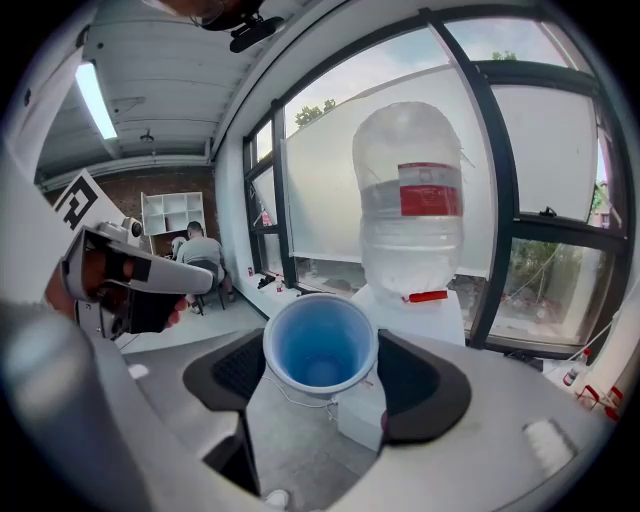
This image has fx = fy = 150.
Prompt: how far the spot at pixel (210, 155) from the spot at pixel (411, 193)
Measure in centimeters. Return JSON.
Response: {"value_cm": 344}

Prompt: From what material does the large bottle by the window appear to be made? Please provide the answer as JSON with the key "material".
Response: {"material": "plastic"}

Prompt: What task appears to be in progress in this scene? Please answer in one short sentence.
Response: A gripper appears to be holding or moving a bucket.

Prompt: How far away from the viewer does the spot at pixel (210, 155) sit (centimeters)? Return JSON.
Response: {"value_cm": 218}

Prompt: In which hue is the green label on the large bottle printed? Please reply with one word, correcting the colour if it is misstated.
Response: Red

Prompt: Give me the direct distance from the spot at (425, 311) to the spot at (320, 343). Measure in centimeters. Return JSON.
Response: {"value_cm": 32}

